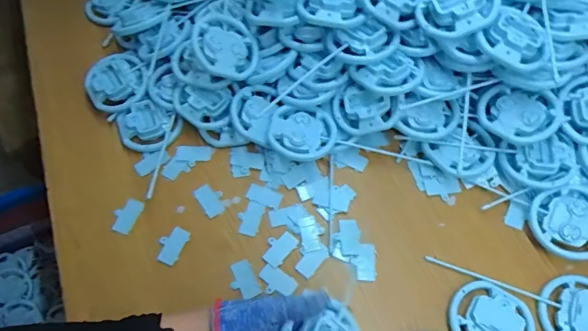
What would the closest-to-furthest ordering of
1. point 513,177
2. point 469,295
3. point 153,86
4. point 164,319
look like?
1. point 164,319
2. point 469,295
3. point 513,177
4. point 153,86

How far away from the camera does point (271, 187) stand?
0.663 meters

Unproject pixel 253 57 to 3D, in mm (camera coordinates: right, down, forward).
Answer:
(-65, -170, 683)

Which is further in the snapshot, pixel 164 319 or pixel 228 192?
pixel 228 192

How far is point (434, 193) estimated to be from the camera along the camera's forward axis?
658 millimetres

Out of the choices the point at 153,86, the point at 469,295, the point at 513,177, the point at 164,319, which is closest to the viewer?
the point at 164,319

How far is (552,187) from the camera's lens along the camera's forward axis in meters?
0.624

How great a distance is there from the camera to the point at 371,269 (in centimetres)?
60.3

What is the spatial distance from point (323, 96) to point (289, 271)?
0.875 feet

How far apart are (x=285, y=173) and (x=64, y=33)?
1.975ft

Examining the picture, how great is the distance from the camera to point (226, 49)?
644mm

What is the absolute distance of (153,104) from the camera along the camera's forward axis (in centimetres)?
70.9

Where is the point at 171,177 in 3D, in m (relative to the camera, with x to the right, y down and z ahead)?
(-0.191, 0.018, 0.675)

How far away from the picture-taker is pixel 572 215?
60.7 centimetres

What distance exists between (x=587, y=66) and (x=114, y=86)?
28.64 inches

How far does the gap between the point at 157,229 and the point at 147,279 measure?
0.234 feet

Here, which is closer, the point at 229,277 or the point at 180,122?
the point at 229,277

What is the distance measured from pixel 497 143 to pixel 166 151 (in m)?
0.522

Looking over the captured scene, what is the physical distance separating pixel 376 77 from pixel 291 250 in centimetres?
27.6

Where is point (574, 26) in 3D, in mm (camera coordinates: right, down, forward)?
(390, -194, 608)

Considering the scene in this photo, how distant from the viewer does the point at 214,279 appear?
604 millimetres

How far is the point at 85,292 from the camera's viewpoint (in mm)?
596

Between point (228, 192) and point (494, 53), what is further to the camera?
point (228, 192)
